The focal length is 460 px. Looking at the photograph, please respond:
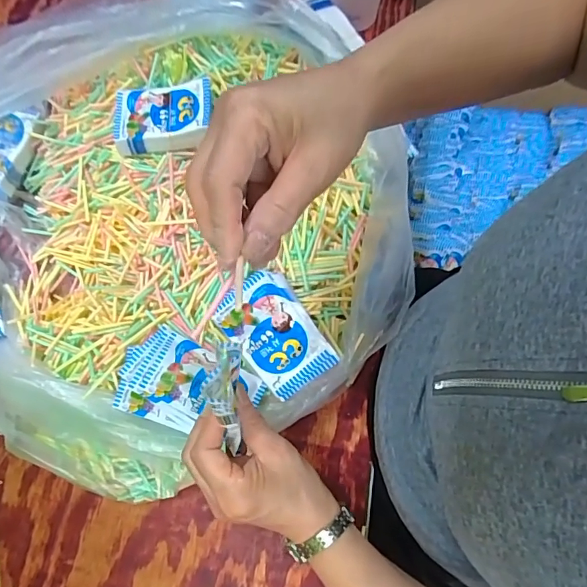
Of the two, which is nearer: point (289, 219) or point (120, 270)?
point (289, 219)

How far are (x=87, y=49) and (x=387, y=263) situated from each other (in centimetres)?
40.4

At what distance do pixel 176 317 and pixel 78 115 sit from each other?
0.928 ft

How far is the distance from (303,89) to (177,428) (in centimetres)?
30.6

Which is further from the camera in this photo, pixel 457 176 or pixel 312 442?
pixel 457 176

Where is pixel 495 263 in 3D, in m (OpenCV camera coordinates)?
(0.109, -0.014, 0.270)

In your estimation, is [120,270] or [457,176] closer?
[120,270]

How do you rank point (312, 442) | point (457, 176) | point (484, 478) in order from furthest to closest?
point (457, 176)
point (312, 442)
point (484, 478)

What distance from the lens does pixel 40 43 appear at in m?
0.504

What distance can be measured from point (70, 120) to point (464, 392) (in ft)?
1.735

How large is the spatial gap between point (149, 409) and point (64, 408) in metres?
0.078

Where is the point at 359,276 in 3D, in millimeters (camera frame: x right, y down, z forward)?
(64, -14, 476)

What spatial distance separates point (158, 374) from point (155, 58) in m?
0.384

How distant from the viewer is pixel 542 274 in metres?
0.243

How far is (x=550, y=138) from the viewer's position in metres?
0.951

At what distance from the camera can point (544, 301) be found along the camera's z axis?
9.31 inches

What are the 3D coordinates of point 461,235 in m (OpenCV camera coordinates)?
(0.290, -0.095, 0.866)

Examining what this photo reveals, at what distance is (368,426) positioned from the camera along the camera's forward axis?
488mm

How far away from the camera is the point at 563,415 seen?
0.215 m

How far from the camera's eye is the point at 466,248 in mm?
833

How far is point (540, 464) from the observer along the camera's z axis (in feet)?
0.694

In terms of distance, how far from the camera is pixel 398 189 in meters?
0.504

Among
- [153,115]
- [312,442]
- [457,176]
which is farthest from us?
[457,176]
